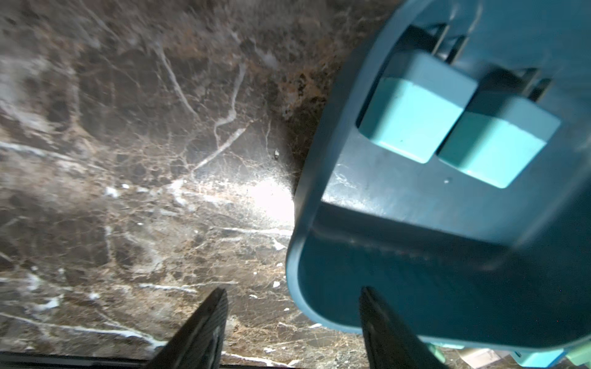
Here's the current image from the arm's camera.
[request] How far apart sideways are the gripper tips and the light blue cube plug at [423, 93], and in what direction? Measure in millimeters. No need to be exact.
[reply] 65 right
[request] how much further forward from fingertips to the light blue cube plug at [423, 93]
Measure in millimeters. No need to be exact. Number only.
[reply] 47
